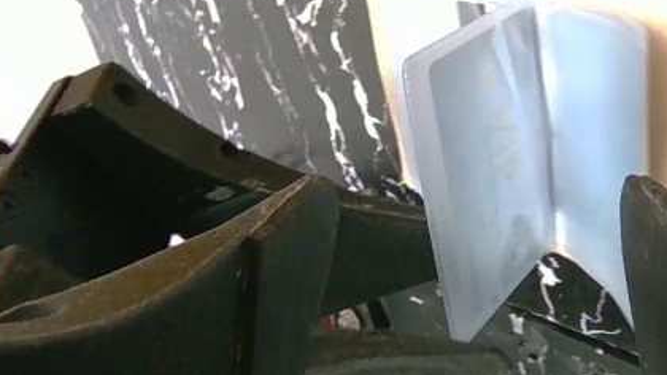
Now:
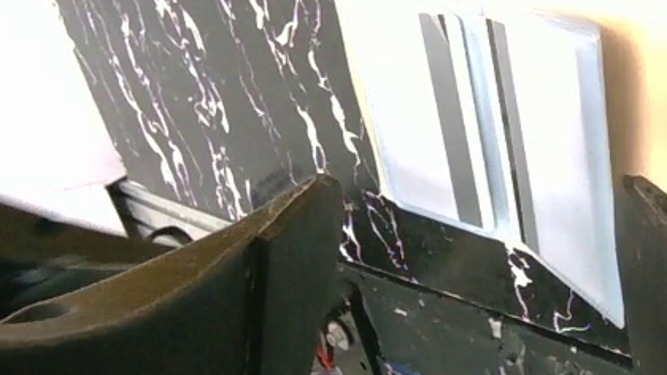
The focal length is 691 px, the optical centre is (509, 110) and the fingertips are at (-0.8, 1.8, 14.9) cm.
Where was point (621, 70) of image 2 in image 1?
out of view
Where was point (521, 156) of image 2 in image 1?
[558, 154]
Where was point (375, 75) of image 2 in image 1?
[404, 61]
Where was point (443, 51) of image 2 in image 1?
[482, 41]
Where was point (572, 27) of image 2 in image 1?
[624, 25]
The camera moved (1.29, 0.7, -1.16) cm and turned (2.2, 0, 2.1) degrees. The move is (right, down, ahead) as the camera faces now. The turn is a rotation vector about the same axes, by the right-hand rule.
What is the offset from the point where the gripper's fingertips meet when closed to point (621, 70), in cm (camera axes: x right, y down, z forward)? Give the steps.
In image 1: out of view, so can't triangulate
Depth by eye ≈ 19.6 cm
Right of the camera = (x − centre x) × depth / focal length = (621 − 509) × 19.6 / 691 = 3.2 cm
Down from the camera = (y − centre y) × depth / focal length = (70 − 110) × 19.6 / 691 = -1.1 cm
From the fingertips = (right, down, depth) − fingertips = (3.2, -1.1, 19.6) − (-0.8, 1.8, 14.9) = (4.0, -2.9, 4.7) cm
Between the fingers? no
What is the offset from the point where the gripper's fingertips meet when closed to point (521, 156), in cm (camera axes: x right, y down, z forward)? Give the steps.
In image 1: (558, 154)
Lens distortion: small
Corrected for the turn = (558, 154) rotated by (-2.2, 0, -2.1) degrees = (560, 179)
Parallax in x = 560 − 521 = 39 px
Pixels from centre = 560 − 509 = 51 px
Depth = (focal length × move right − pixels from centre × move ahead) / parallax = (691 × 1.29 − 51 × (-1.16)) / 39 = (891.39 − (-59.16)) / 39 = 950.55 / 39 = 24.4 cm
Right of the camera = (x − centre x) × depth / focal length = (521 − 509) × 24.4 / 691 = 0.4 cm
Down from the camera = (y − centre y) × depth / focal length = (156 − 110) × 24.4 / 691 = 1.6 cm
From the fingertips = (right, down, depth) − fingertips = (0.4, 1.6, 24.4) − (-0.8, 1.8, 14.9) = (1.2, -0.2, 9.5) cm
Between the fingers? no
